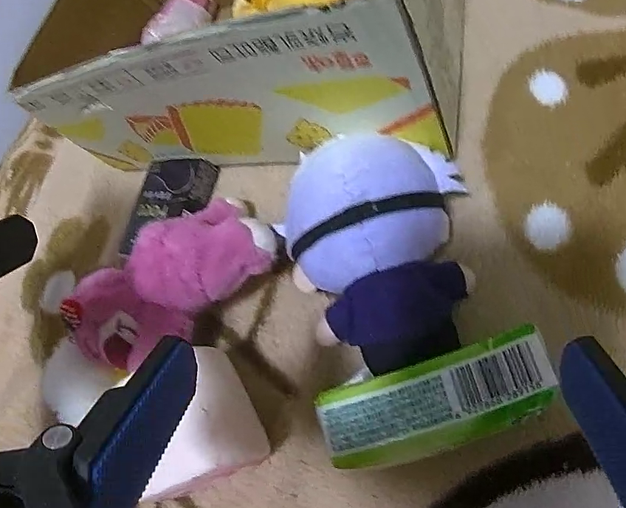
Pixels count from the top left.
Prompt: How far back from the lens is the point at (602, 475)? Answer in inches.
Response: Around 5.5 in.

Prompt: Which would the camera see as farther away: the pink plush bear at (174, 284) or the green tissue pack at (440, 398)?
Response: The pink plush bear.

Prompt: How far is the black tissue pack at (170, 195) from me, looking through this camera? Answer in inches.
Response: Around 10.1 in.

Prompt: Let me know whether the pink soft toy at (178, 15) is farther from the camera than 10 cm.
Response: Yes.

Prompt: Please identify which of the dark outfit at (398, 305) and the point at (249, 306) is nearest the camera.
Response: The dark outfit at (398, 305).

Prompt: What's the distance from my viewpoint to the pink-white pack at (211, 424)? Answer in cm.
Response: Around 16.5 cm.

